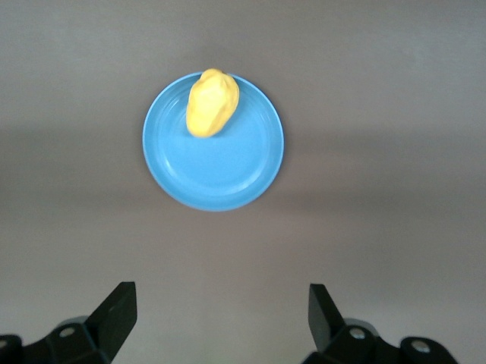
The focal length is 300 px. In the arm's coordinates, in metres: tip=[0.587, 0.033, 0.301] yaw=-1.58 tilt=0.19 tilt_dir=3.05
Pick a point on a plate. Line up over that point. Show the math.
Plate: pixel (220, 172)
Spot straight below the gripper: (238, 165)
Gap right in the image ≈ -0.027 m
Gap up in the image ≈ -0.011 m
Image right, in the arm's axes = (cos(yaw), sin(yaw)) = (cos(-1.58), sin(-1.58)) = (-0.009, -1.000)
Image up, in the arm's axes = (-sin(yaw), cos(yaw)) = (1.000, -0.009)
Move = gap right × image right + gap up × image up = -0.027 × (-0.009, -1.000) + (-0.011) × (1.000, -0.009) = (-0.011, 0.027) m
New position = tip + move = (0.587, 0.033) + (-0.011, 0.027) = (0.576, 0.060) m
Length of the move = √((-0.011)² + 0.027²) = 0.029 m
Already lined up (within 0.02 m)? 0.029 ≥ 0.02, so no
